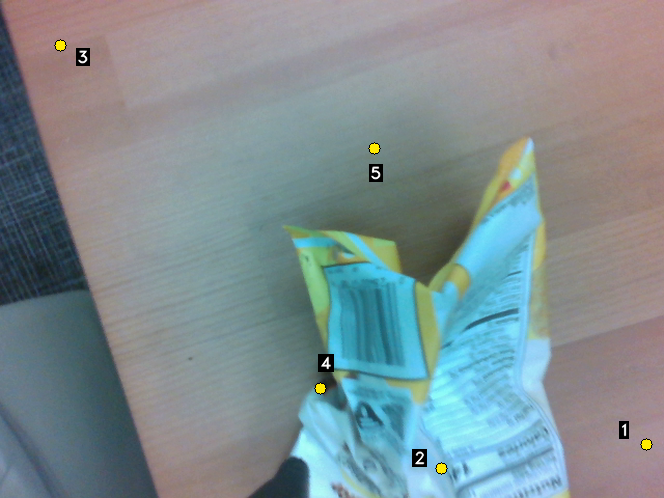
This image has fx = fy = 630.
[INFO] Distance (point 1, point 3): 10.8 inches.
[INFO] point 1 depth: 9.8 inches.
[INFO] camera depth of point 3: 9.4 inches.
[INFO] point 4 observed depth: 9.1 inches.
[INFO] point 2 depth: 8.3 inches.
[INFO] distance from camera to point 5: 9.6 inches.
